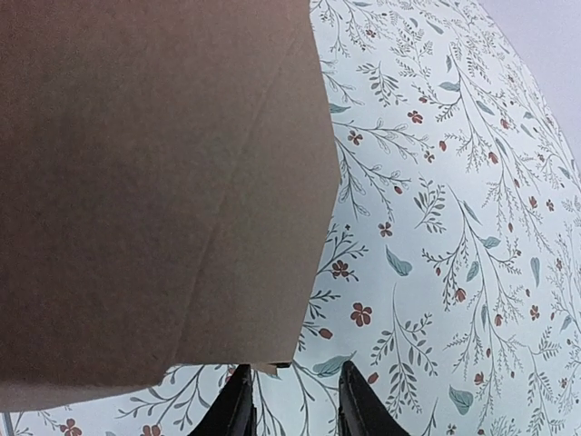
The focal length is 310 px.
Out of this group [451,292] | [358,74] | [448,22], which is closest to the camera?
[451,292]

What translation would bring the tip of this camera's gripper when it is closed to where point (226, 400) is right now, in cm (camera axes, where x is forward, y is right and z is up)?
(-2.4, -1.8, 0.5)

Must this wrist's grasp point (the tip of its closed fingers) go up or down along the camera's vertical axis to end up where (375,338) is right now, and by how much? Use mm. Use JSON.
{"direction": "down", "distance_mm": 34}

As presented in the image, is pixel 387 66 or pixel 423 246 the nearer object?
pixel 423 246

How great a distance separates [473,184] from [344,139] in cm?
13.9

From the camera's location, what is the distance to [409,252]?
0.23m

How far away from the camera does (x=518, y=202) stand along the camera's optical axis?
27.7cm

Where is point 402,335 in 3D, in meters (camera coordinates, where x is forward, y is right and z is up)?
(0.208, 0.082, -0.088)

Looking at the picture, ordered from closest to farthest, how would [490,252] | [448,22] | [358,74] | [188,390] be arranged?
[188,390] < [490,252] < [358,74] < [448,22]

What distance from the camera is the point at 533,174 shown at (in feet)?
0.98

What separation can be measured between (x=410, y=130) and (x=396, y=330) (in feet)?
0.60

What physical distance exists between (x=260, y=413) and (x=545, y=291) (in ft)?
1.00

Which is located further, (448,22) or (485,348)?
(448,22)

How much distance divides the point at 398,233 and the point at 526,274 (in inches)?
6.38

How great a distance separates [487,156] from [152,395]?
374 millimetres

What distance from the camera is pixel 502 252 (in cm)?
25.0

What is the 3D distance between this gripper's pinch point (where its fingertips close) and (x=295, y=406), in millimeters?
113

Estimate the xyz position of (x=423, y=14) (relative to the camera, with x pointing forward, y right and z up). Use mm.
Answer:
(369, 198, 304)

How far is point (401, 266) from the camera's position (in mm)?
226

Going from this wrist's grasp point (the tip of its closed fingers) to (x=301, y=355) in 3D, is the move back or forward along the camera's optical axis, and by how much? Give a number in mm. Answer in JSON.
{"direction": "forward", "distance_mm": 99}

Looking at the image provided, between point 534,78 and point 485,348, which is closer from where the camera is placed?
point 485,348

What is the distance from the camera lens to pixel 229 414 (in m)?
0.06

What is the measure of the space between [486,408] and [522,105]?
0.40 m

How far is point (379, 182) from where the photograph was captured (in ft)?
0.81

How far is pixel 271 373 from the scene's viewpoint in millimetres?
185

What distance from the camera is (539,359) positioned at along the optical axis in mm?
221

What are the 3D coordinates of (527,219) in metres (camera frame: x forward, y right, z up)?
(0.272, 0.259, -0.003)
